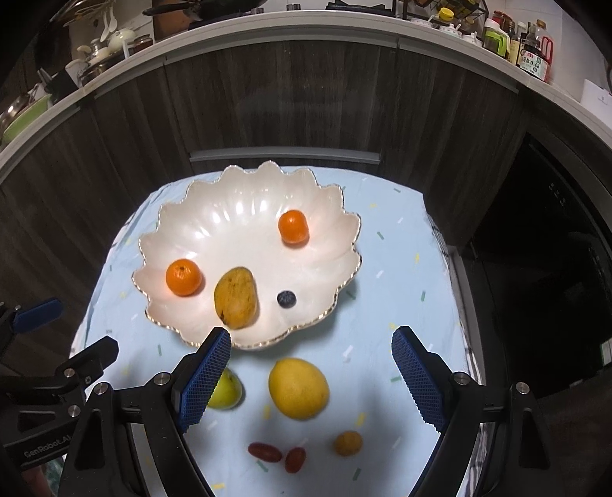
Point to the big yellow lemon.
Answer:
(298, 388)

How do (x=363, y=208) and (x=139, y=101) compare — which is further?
(x=139, y=101)

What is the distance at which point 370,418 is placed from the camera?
194 mm

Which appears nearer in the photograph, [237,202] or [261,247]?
[261,247]

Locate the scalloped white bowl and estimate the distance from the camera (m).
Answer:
(183,229), 0.327 m

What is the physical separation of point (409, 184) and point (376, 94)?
0.989 ft

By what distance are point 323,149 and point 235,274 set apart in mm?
488

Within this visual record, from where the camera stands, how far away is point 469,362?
0.703 ft

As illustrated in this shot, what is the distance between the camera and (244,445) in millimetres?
176

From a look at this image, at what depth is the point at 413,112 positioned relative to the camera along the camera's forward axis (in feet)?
1.62

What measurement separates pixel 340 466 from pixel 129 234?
47.5cm

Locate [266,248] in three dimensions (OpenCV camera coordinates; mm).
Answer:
(-55, -1, 334)

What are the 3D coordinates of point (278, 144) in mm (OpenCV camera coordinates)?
(-79, -292, 629)

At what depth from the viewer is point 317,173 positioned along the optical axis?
1.482 feet

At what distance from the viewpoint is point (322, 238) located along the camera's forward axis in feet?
1.06

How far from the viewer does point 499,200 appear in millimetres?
553

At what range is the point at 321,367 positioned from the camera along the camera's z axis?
233mm

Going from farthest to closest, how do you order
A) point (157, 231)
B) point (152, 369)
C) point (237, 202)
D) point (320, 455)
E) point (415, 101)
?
point (415, 101)
point (237, 202)
point (157, 231)
point (152, 369)
point (320, 455)

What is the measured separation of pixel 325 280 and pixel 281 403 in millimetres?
150
